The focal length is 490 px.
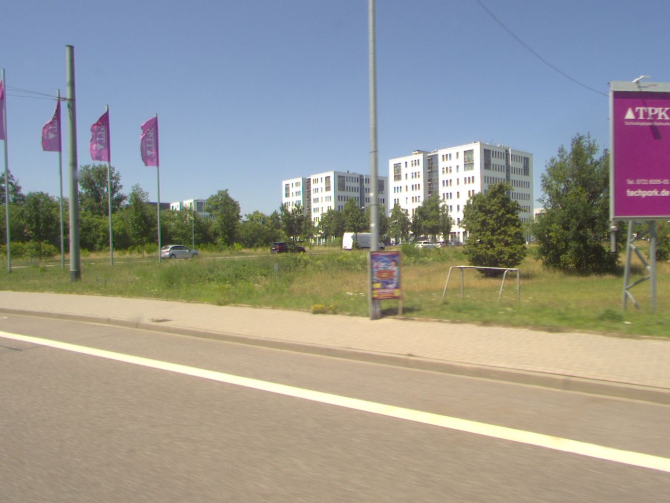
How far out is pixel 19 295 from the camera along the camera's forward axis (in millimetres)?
16485

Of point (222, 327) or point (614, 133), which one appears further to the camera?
point (614, 133)

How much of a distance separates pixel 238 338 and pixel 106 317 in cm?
395

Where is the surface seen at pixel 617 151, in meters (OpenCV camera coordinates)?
(8.57, -2.92, 14.13)

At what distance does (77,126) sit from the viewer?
68.4 ft

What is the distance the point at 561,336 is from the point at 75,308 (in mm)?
10846

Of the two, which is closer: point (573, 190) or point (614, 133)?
point (614, 133)

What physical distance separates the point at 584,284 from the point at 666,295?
25.5 ft

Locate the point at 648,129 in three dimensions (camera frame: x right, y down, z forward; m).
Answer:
(9.58, -3.59, 14.16)

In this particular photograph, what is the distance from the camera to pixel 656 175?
14175 mm

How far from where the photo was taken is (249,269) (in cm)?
3774

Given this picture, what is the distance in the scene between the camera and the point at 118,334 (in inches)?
359

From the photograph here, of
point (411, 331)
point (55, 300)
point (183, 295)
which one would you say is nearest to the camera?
point (411, 331)

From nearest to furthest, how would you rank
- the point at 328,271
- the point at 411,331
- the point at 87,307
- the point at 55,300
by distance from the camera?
the point at 411,331 → the point at 87,307 → the point at 55,300 → the point at 328,271

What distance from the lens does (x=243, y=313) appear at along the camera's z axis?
10.6 meters

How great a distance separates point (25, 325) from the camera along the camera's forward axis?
1049 cm

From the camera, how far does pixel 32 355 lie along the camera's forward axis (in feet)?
24.6

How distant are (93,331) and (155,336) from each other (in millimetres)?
1451

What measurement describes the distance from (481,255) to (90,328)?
39.9 metres

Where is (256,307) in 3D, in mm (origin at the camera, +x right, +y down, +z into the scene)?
(-1765, 1228, 11512)

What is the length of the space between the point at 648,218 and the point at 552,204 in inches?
1421

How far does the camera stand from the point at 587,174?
43778 mm

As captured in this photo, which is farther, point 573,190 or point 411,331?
point 573,190
